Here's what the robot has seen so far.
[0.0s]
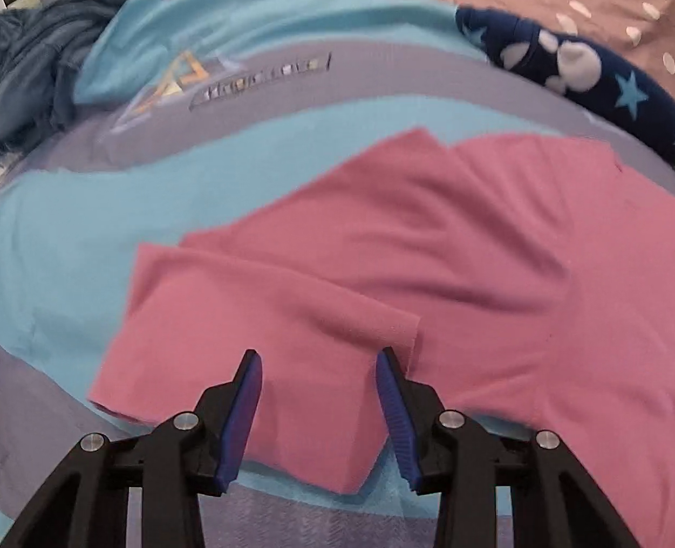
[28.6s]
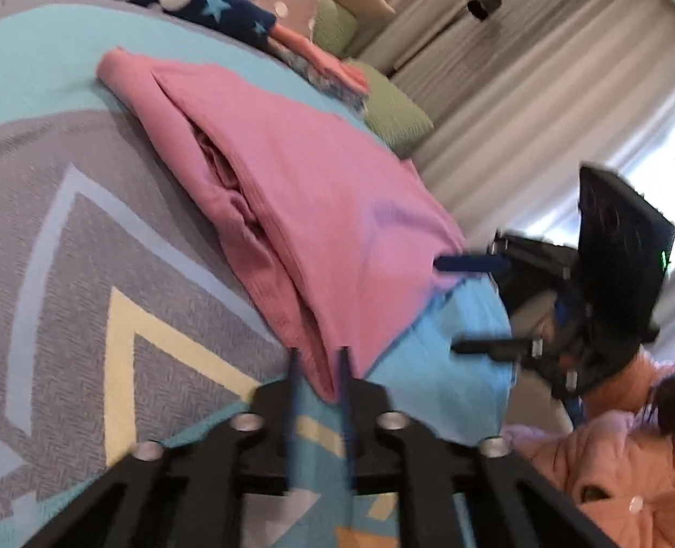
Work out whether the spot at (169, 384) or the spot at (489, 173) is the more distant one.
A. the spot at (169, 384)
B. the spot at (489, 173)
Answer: B
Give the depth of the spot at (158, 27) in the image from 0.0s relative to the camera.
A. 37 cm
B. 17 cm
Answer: A
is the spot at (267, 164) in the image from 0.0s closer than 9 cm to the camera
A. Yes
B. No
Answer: B
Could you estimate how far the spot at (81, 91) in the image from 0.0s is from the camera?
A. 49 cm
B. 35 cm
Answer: B
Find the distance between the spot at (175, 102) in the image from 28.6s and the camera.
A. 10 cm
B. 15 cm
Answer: B
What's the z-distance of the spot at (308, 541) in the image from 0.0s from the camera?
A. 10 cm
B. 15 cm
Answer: A
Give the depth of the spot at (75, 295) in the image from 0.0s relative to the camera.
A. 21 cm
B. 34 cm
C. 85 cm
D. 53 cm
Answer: A
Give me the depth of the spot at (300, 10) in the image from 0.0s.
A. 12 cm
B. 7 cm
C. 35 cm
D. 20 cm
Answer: C
